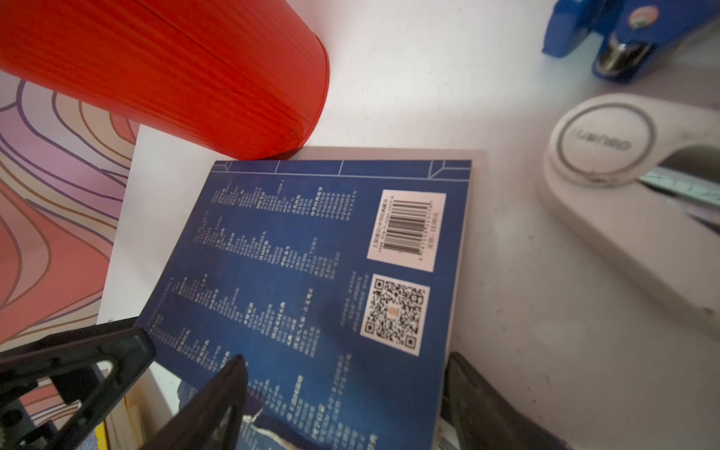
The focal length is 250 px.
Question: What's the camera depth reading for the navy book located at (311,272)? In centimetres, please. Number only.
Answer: 12.3

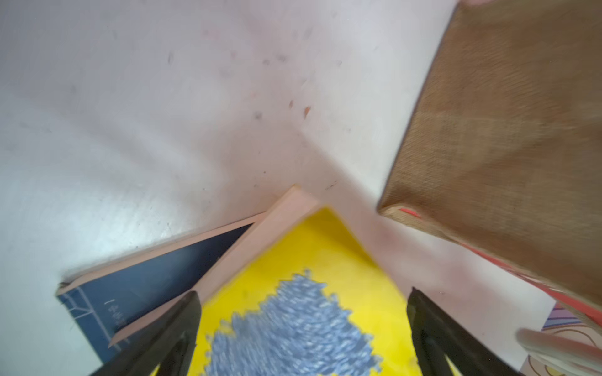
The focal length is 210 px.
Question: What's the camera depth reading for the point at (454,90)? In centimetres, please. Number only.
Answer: 16.9

